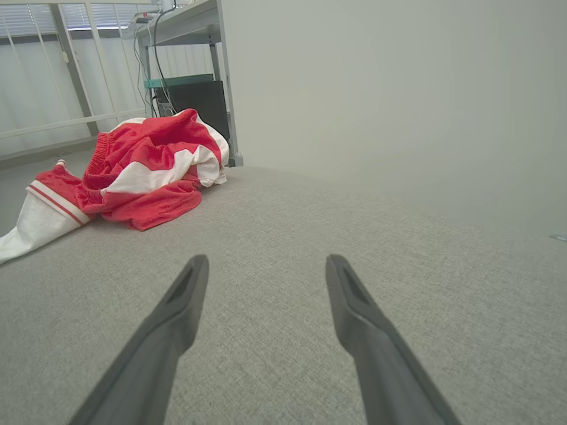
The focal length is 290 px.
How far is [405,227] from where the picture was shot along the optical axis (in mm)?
309

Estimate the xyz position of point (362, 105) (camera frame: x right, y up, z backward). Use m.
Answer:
(0.184, 0.248, -0.718)

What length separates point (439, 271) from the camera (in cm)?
23.4

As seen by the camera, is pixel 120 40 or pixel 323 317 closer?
pixel 323 317

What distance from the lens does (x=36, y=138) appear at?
2.16 meters

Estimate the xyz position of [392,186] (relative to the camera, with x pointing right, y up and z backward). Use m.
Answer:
(0.260, 0.060, -0.727)

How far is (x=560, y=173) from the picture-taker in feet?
1.67

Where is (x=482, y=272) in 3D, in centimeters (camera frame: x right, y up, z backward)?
(15.4, -4.7, -23.2)

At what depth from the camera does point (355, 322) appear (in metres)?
0.08

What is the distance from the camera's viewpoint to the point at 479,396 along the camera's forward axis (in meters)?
0.14

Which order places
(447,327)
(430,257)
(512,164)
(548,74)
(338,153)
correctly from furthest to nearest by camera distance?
(338,153), (512,164), (548,74), (430,257), (447,327)

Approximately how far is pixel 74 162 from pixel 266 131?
187.2 cm

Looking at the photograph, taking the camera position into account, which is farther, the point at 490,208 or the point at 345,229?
the point at 490,208

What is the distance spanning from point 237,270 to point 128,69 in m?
2.77

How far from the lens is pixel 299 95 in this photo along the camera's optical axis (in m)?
0.83

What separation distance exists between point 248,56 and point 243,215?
0.75 meters

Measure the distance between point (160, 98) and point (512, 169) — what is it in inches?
73.68

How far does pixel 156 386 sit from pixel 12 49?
2.90 metres

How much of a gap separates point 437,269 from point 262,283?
0.14 m

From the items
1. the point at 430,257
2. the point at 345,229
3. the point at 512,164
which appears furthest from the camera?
the point at 512,164

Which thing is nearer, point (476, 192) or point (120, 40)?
point (476, 192)

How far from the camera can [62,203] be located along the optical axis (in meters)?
0.33

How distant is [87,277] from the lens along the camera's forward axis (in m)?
0.26
